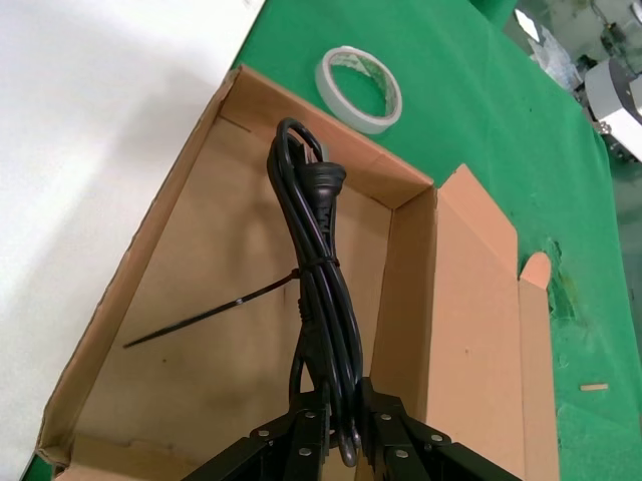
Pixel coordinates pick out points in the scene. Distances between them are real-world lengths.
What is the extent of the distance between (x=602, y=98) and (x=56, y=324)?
293.7cm

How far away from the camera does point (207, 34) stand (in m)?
0.313

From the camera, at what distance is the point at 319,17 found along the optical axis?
397 mm

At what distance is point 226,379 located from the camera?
0.773 feet

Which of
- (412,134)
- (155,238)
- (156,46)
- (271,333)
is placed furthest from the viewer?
(412,134)

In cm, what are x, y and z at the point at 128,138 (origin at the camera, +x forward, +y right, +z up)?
(25.2, -12.5, 6.7)

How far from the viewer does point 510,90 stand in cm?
56.7

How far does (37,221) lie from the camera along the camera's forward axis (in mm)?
210

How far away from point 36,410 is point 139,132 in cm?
16.9

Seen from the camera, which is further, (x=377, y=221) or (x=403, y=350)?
(x=377, y=221)

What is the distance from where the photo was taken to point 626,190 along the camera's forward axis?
2508 millimetres

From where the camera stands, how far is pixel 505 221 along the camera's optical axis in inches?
16.03

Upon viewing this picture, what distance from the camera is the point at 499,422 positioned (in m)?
0.313

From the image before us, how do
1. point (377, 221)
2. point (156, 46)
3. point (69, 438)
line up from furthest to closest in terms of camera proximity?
1. point (377, 221)
2. point (156, 46)
3. point (69, 438)

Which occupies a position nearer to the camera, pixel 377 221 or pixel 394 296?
pixel 394 296

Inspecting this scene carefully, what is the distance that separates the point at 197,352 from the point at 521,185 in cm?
43.8

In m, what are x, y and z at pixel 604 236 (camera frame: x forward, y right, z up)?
(0.568, 0.411, 0.009)

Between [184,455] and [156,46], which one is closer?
[184,455]

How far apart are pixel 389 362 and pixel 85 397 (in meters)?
0.187

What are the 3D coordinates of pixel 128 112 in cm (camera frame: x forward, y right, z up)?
(25.8, -12.8, 8.6)

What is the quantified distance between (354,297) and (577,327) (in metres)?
0.314

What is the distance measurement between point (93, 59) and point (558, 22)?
361.7 cm

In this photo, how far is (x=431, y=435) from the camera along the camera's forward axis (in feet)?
0.359
